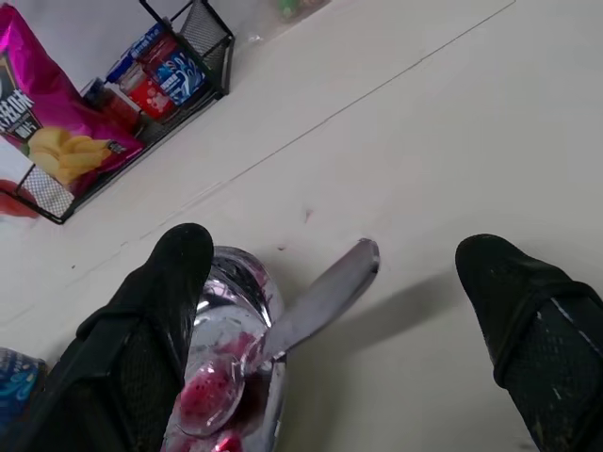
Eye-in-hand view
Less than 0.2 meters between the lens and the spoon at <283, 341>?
yes
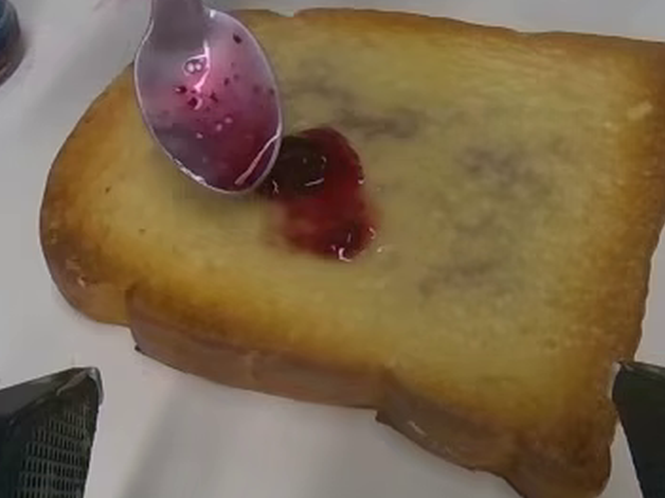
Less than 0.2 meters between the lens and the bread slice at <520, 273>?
yes
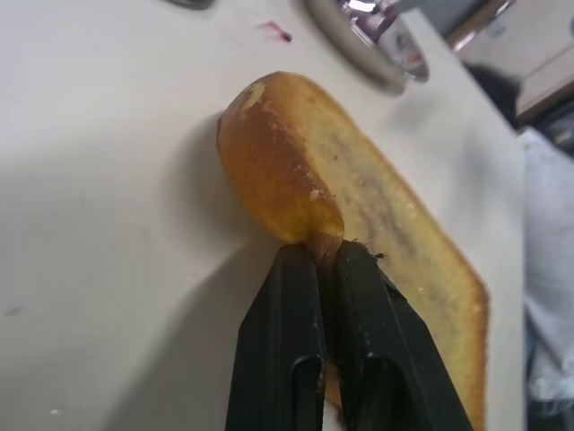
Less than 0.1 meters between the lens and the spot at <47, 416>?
yes
